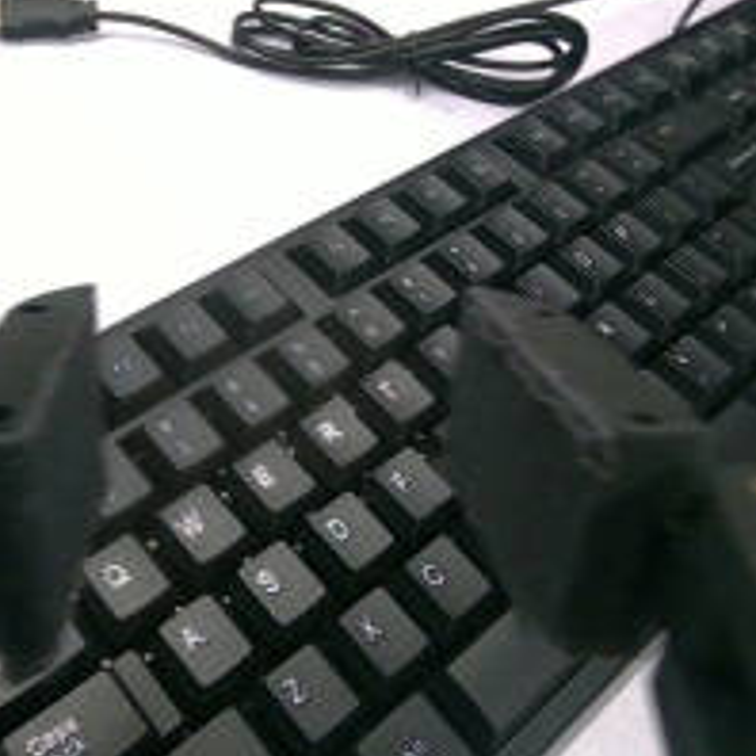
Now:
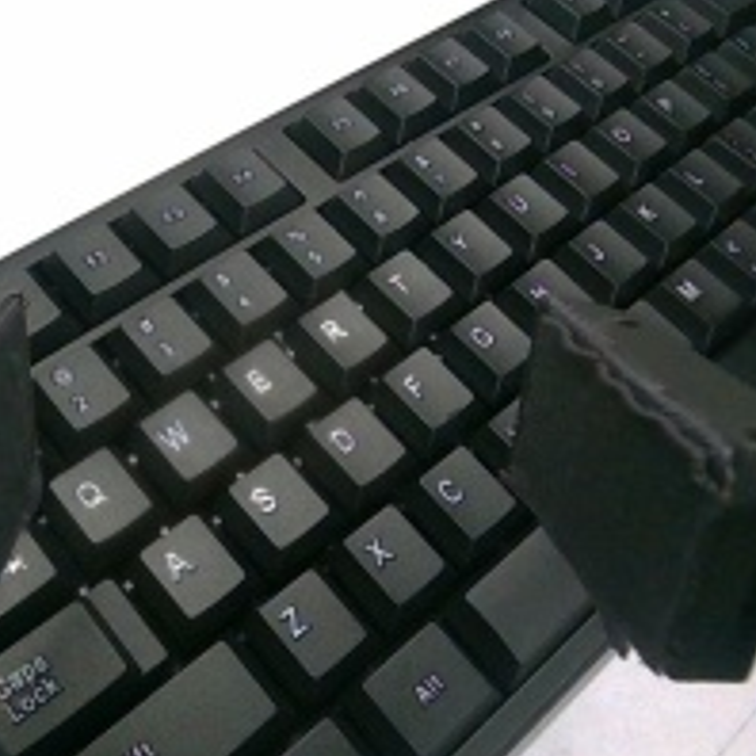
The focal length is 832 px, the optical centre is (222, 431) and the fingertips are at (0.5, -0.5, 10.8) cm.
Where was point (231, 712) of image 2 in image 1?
out of view
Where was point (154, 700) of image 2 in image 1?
out of view
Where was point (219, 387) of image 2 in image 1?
[229, 481]
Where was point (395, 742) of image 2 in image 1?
out of view
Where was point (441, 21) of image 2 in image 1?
[419, 159]
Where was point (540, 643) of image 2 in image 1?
[515, 713]
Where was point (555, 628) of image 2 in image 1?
[528, 699]
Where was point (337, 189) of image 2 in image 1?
[333, 305]
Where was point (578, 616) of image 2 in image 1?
[549, 688]
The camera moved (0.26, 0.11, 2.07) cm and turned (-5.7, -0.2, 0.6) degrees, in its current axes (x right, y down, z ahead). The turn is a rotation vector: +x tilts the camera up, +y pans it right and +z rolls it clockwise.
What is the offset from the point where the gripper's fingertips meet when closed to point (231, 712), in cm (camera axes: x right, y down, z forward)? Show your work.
Same point in image 1: out of view, so can't triangulate
Depth: about 12.6 cm
Right of the camera = (x - centre x) * depth / focal length = (231 - 222) * 12.6 / 832 = 0.1 cm
Down from the camera = (y - centre y) * depth / focal length = (712 - 431) * 12.6 / 832 = 4.3 cm
From the fingertips = (right, down, depth) - fingertips = (0.1, 4.3, 12.6) - (0.5, -0.5, 10.8) = (-0.4, 4.8, 1.8) cm
If I closed now, would that point be between the fingertips? no
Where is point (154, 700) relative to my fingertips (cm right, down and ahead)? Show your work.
Same point in image 1: out of view, so can't triangulate
Depth: about 12.5 cm
Right of the camera = (x - centre x) * depth / focal length = (154 - 222) * 12.5 / 832 = -1.0 cm
Down from the camera = (y - centre y) * depth / focal length = (700 - 431) * 12.5 / 832 = 4.0 cm
From the fingertips = (right, down, depth) - fingertips = (-1.0, 4.0, 12.5) - (0.5, -0.5, 10.8) = (-1.5, 4.5, 1.7) cm
If I closed now, would that point be between the fingertips? no
